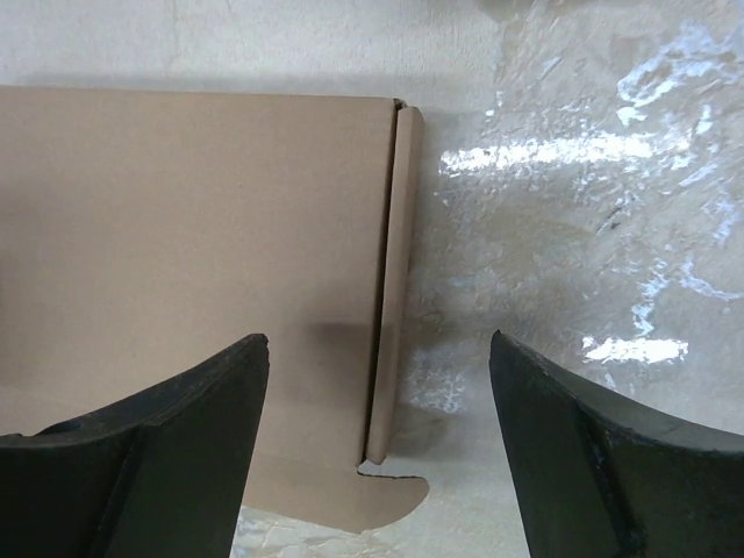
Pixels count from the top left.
What's the horizontal offset of the box at (177,223) from the tool tip in this view? In centimetres, please. Answer: left by 7.6 centimeters
What's the approach-axis offset to the box at (177,223) from the fingertips? In centimetres, please. Answer: 4.7 centimeters
